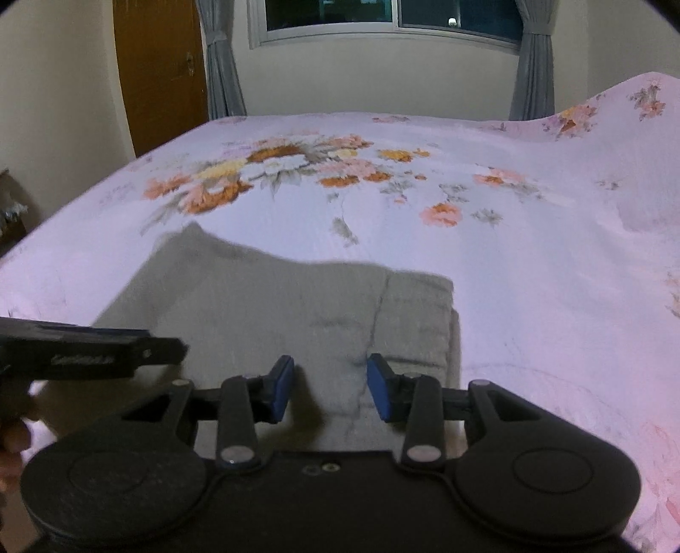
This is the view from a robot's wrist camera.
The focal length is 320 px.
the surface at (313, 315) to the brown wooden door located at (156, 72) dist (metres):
2.52
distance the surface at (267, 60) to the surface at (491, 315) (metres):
2.02
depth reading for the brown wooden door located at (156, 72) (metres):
1.64
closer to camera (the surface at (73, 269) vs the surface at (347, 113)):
surface at (73, 269)
